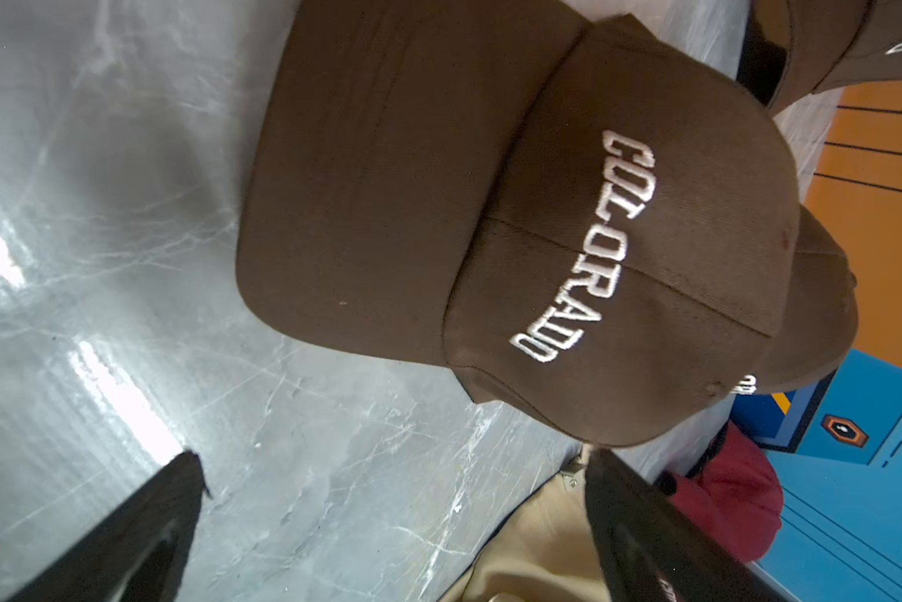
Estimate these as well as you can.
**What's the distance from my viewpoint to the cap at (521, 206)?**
0.133 m

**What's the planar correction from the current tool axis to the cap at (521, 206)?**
Right: 0.042 m, up: 0.040 m

